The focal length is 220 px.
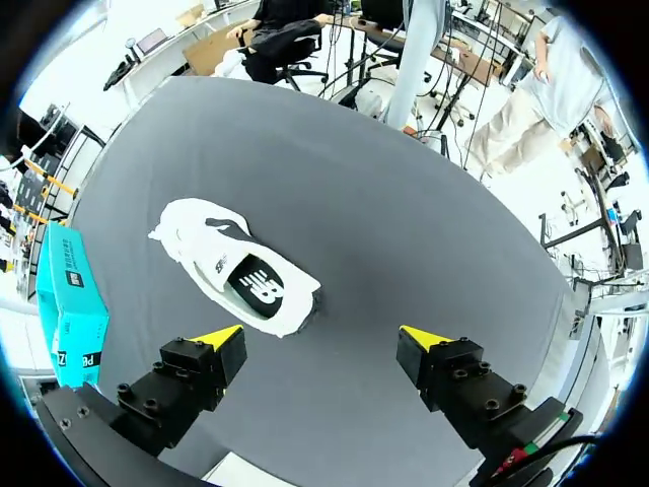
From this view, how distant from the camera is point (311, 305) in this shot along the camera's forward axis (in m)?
0.23

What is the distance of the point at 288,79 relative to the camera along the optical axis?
122.5 centimetres

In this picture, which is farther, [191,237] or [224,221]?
[224,221]

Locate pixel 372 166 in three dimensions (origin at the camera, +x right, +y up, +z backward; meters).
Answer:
(0.084, 0.136, -0.333)

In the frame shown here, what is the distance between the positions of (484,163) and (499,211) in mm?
1185

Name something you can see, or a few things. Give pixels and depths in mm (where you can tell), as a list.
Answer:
- sneaker [238,275]: 264 mm
- shoebox [71,303]

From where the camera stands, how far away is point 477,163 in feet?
3.83

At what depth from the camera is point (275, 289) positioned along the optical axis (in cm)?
25.6

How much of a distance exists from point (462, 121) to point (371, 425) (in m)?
1.99

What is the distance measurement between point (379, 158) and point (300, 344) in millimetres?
320

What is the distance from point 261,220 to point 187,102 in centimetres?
49.8

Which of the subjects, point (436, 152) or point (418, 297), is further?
point (436, 152)

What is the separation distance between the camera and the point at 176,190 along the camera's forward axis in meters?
0.34

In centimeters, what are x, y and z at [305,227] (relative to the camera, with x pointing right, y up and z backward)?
(-2.5, 3.0, -31.2)

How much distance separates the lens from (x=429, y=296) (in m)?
0.28

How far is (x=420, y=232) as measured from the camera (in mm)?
304

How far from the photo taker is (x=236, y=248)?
0.24m

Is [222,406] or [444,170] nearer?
[222,406]
